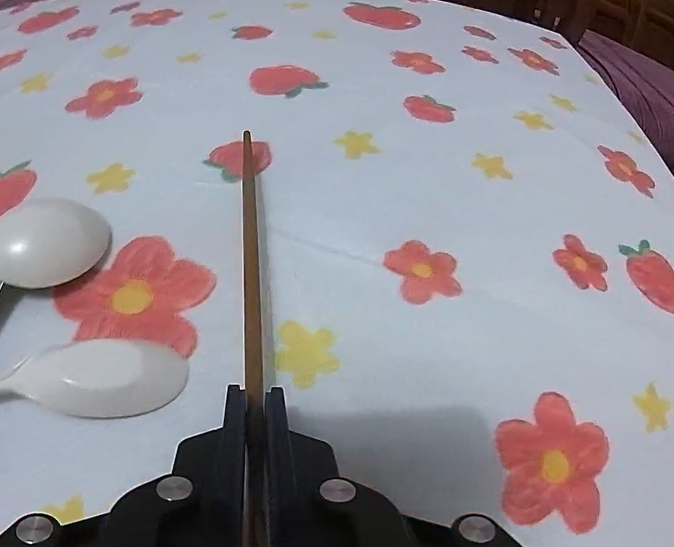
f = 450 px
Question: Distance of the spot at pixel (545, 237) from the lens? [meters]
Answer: Estimated at 0.220 m.

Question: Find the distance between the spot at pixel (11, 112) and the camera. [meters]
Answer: Looks like 0.251 m.

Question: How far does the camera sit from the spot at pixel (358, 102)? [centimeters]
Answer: Depth: 27.8 cm.

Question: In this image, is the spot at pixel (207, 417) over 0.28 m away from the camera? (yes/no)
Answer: No

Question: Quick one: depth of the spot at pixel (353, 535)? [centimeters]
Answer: Roughly 6.8 cm.

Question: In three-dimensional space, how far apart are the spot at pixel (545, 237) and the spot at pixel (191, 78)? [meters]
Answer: That's roughly 0.251 m.

